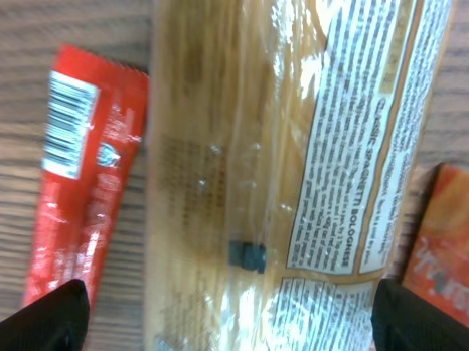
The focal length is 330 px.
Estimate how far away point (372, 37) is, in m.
0.072
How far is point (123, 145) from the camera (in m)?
0.111
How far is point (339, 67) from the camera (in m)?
0.074
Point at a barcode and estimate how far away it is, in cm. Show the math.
Pixel: (73, 94)
Edges: (54, 172), (75, 80)
Span in the image = sqrt((75 - 54)^2 + (172 - 80)^2) = 94 px
True span: about 3.2 cm
Depth = focal length * true span / span in the image = 330 * 3.2 / 94 = 11.2 cm
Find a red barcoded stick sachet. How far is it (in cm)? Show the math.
Pixel: (98, 89)
Edges: (44, 174), (124, 184)
Span in the image = sqrt((124 - 44)^2 + (184 - 174)^2) = 81 px
True span: about 2.8 cm
Depth = focal length * true span / span in the image = 330 * 2.8 / 81 = 11.4 cm
